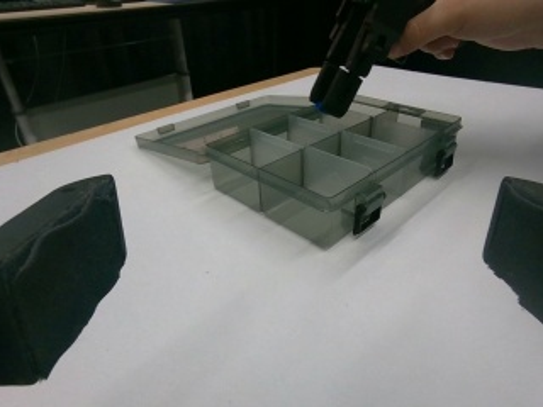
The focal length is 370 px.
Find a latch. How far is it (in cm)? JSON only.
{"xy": [369, 199], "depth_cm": 24.0}
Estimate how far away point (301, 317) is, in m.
0.195
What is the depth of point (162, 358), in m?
0.177
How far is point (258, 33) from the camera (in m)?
1.673
